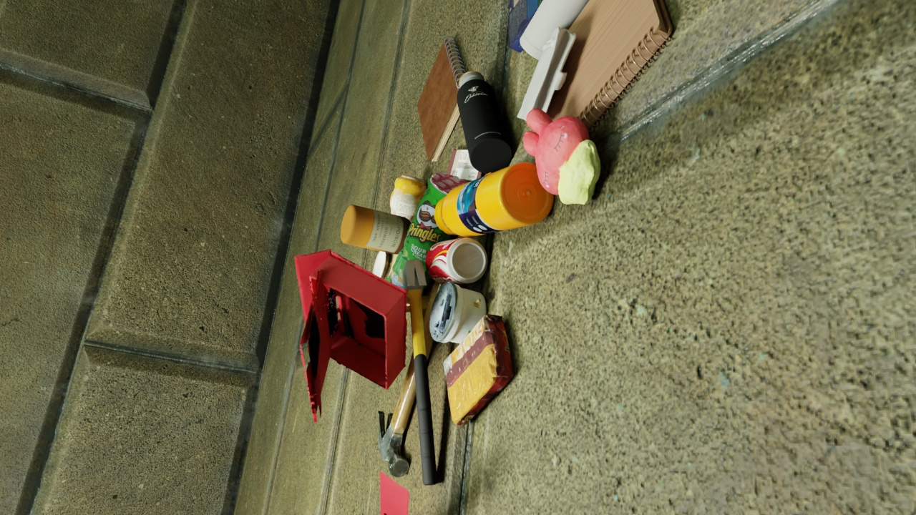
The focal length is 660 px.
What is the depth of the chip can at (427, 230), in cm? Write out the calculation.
Edge pixels: (451, 174), (402, 288)
True span parallel to the image plane: about 20.3 cm
Span in pixels = sqrt((451 - 402)^2 + (288 - 174)^2) = 124 px
Depth = focal length * true span / span in pixels = 660 * 20.3 / 124 = 108.0 cm
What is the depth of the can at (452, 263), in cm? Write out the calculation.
Edge pixels: (425, 260), (488, 260)
True span parallel to the image plane: about 9.1 cm
Span in pixels = 488 - 425 = 63 px
Depth = focal length * true span / span in pixels = 660 * 9.1 / 63 = 95.3 cm
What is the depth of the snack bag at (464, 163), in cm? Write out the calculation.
Edge pixels: (447, 173), (480, 173)
True span parallel to the image plane: about 5.3 cm
Span in pixels = 480 - 447 = 33 px
Depth = focal length * true span / span in pixels = 660 * 5.3 / 33 = 106.0 cm
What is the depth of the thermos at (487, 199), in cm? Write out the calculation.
Edge pixels: (438, 227), (542, 187)
True span parallel to the image plane: about 15.0 cm
Span in pixels = sqrt((542 - 438)^2 + (227 - 187)^2) = 111 px
Depth = focal length * true span / span in pixels = 660 * 15.0 / 111 = 89.2 cm
